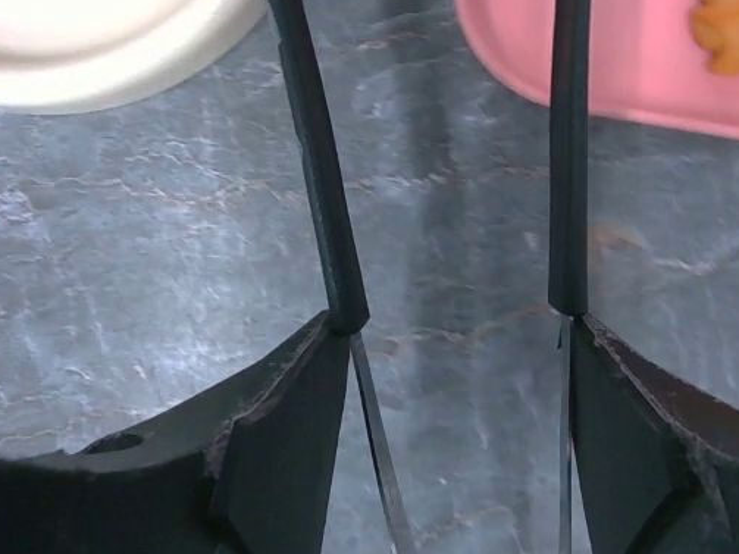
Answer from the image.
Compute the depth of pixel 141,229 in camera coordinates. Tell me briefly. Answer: Pixel 141,229 sits about 0.197 metres away.
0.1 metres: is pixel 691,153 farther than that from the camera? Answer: Yes.
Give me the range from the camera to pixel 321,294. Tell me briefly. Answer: The depth is 0.192 metres.
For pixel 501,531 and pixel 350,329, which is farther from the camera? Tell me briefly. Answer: That would be pixel 501,531.
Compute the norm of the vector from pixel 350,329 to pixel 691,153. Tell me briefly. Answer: Close to 0.113 metres.
